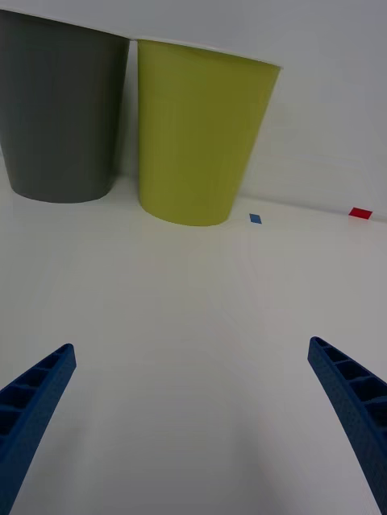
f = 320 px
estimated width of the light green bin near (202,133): 16.8 cm.
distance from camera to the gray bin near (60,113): 40.4 cm.
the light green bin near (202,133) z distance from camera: 41.0 cm.
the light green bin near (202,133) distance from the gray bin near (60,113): 18.5 cm.
